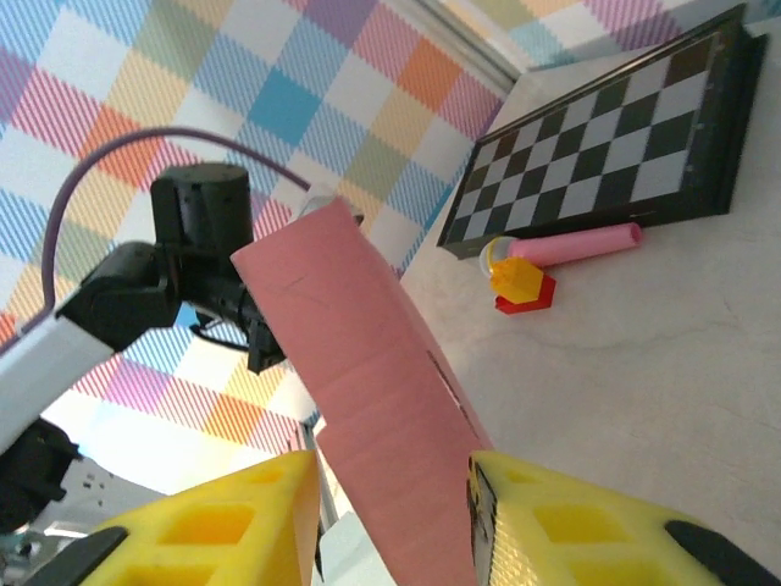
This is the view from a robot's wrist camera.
**To tow the pink cylinder near (549,250) further from the centre of the photo, which side of it should the rope be tied to, left or right?**
right

**If a vertical line through the gripper splits the frame and I delete the piece lacking the pink cylinder near (549,250), is it the right or left piece that gets deleted?**
left

